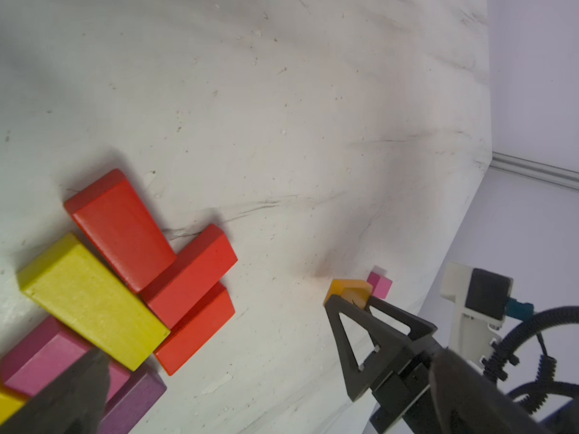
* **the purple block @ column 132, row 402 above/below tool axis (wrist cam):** 0.117 m down.
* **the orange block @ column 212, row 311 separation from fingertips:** 0.144 m.
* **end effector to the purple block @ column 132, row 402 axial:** 0.060 m.
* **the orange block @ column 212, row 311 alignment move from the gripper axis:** 0.043 m left, 0.090 m down.
